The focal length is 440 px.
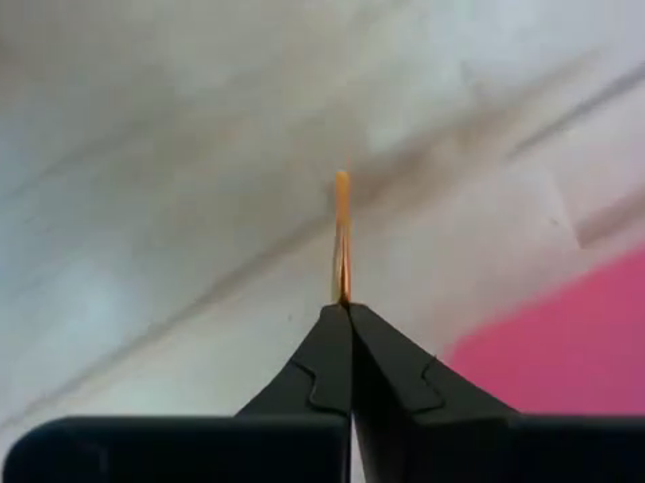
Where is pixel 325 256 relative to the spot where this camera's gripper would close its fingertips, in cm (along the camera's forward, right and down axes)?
(2.5, -0.5, -1.5)

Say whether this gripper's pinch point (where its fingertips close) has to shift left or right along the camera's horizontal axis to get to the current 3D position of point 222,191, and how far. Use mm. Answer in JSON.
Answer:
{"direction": "left", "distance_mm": 35}

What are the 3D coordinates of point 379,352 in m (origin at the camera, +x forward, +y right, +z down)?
(0.078, 0.010, 0.020)

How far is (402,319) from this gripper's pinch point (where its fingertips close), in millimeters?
43

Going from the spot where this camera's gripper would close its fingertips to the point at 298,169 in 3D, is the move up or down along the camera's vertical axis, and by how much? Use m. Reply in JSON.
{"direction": "up", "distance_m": 0.041}

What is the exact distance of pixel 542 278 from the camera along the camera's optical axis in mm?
146

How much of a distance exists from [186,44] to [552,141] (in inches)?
4.16

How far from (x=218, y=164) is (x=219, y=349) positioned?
0.202 feet

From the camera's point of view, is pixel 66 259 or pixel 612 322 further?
pixel 612 322

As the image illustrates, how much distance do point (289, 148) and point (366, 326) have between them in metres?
0.056

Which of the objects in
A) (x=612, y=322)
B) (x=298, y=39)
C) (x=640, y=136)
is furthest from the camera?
(x=612, y=322)

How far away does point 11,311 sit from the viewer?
12.9 centimetres

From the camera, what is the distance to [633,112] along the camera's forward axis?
0.422 feet

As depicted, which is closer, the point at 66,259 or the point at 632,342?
the point at 66,259

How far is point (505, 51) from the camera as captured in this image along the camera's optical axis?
11.8 cm

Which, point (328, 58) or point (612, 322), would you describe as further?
point (612, 322)

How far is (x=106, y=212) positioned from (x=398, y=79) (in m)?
0.089

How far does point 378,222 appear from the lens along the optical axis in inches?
5.20

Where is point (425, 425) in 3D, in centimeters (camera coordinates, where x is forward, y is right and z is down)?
(5.5, 1.3, 2.4)

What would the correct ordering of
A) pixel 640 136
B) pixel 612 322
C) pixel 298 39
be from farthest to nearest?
pixel 612 322 > pixel 640 136 > pixel 298 39

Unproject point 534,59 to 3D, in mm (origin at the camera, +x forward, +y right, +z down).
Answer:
(120, 57, -49)

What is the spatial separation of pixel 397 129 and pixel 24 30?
9.7 centimetres

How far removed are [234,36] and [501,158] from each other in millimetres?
82

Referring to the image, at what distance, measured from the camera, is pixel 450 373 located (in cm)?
7.0

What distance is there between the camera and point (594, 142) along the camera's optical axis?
0.429ft

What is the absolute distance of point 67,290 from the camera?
0.421 ft

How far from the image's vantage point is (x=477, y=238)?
0.453 feet
